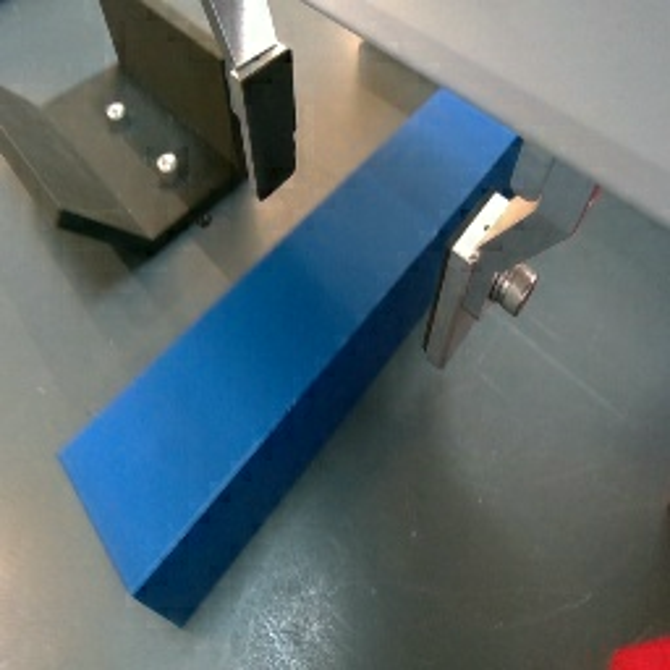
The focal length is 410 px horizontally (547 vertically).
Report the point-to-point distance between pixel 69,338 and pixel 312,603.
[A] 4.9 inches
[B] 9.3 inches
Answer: A
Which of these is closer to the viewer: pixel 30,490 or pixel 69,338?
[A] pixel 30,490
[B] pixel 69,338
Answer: A
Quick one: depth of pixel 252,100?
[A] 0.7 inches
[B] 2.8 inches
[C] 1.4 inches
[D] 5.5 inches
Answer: D
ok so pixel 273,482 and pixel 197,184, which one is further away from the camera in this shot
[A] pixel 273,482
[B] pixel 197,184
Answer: B
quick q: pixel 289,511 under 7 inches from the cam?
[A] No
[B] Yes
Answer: B
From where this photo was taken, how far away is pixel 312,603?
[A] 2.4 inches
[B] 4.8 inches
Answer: B
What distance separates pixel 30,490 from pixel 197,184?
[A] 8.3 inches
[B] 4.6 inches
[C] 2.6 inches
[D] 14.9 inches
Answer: B
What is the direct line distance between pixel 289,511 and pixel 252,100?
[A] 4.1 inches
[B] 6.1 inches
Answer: A
